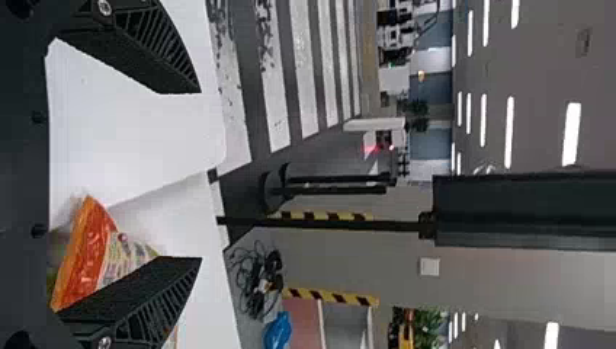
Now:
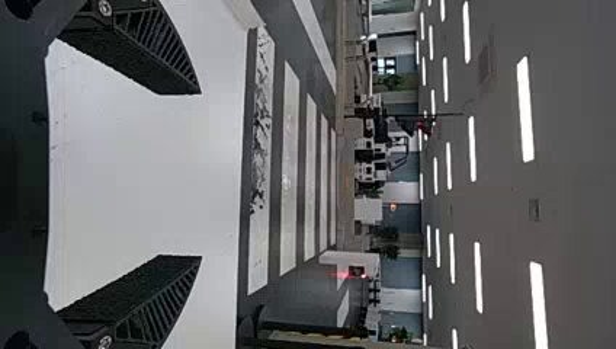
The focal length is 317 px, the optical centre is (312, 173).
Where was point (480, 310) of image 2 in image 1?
[508, 165]
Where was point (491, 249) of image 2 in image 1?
[526, 101]
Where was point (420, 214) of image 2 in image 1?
[451, 82]
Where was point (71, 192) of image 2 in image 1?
out of view
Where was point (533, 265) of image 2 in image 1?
[572, 106]
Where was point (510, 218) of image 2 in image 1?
[552, 60]
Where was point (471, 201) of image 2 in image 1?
[508, 52]
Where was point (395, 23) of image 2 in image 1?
out of view
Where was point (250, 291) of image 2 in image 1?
[273, 149]
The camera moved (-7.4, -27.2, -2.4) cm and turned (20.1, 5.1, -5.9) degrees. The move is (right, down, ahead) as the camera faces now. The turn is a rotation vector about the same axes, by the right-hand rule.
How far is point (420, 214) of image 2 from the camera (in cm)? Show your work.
Match in image 1: (451, 82)
Lens distortion: small
Without the rotation = (451, 82) rotated by (-20.1, -5.1, 5.9) degrees = (417, 209)
Parallax in y = 209 − 214 = -5 px, too small to triangulate
Depth ≈ 1332.4 cm
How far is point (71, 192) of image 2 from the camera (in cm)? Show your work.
Match in image 1: out of view, so can't triangulate
Depth ≈ 31.3 cm
